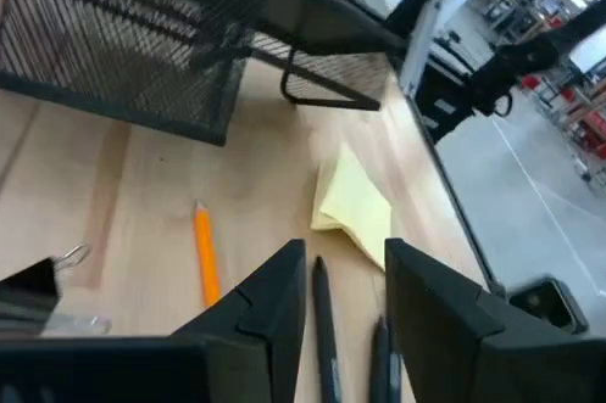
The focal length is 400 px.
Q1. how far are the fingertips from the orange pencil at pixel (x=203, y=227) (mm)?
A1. 122 millimetres.

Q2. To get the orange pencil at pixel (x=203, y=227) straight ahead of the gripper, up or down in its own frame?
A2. Down.

